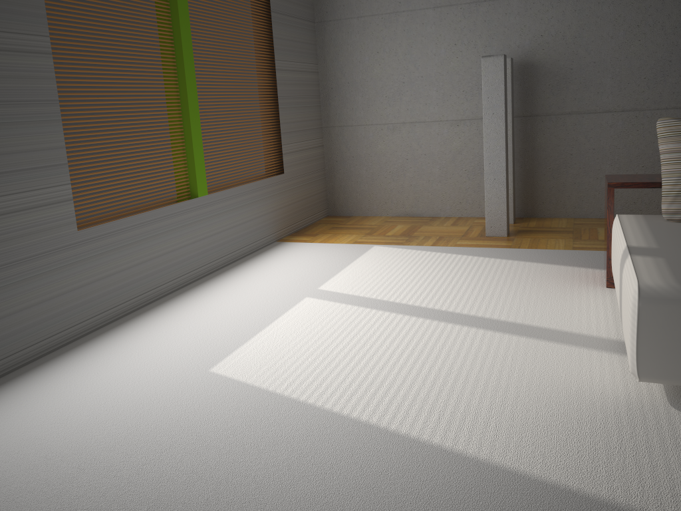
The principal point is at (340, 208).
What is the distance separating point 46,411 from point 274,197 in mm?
3494

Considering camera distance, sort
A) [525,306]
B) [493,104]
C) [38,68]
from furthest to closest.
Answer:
[493,104], [525,306], [38,68]

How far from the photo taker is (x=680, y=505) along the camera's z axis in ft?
6.13

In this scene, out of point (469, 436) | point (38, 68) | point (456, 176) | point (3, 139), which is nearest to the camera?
point (469, 436)

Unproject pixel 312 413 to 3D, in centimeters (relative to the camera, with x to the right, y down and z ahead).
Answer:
(-12, 90, 258)

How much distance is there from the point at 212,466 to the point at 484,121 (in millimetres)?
4114

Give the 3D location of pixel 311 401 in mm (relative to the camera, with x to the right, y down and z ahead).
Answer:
(-132, 882, 2686)

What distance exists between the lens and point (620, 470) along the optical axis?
205 centimetres

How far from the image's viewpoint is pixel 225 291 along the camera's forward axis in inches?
175

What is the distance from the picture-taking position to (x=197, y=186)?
4.79m

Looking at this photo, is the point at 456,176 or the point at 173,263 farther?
the point at 456,176

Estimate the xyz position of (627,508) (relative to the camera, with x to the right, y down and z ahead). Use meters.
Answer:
(0.91, 0.95, 1.87)

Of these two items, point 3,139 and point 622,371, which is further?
point 3,139

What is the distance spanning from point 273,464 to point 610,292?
104 inches

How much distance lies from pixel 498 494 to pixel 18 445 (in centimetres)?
196

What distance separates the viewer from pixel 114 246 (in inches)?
155

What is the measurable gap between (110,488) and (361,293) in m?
2.30

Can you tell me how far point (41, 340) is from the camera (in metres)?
3.40

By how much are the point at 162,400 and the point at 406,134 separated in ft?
15.1

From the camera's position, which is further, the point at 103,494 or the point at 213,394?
the point at 213,394

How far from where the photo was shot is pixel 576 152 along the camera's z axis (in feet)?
20.0

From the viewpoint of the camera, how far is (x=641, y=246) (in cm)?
298
